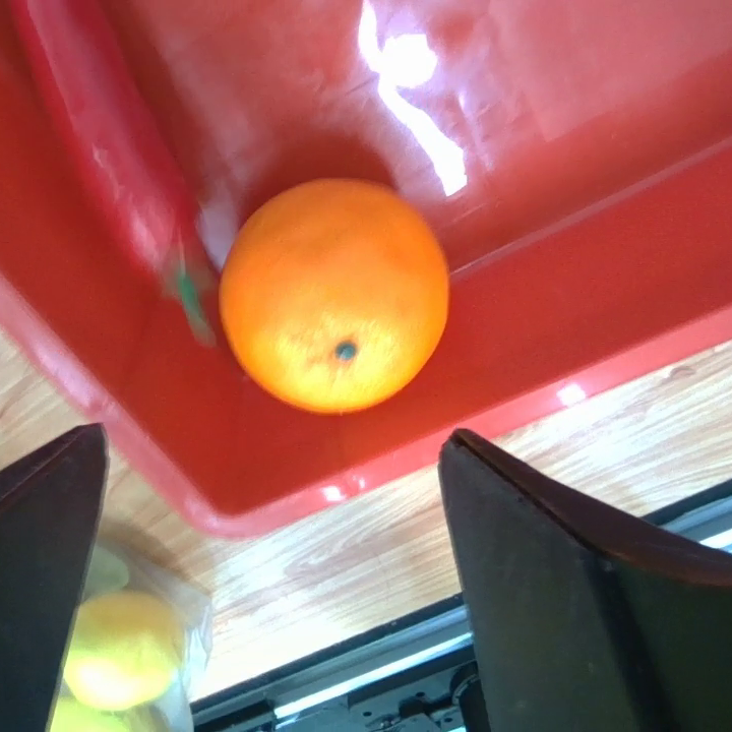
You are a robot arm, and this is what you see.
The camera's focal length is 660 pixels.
Input: Tell me whether the orange at (333, 295) is left or right of the red bin at (622, 290) in the image.
Output: left
Input: I need to know whether the orange at (333, 295) is narrow enough for fingers that open to 5 centimetres. Is it? Return a boolean.
Output: False
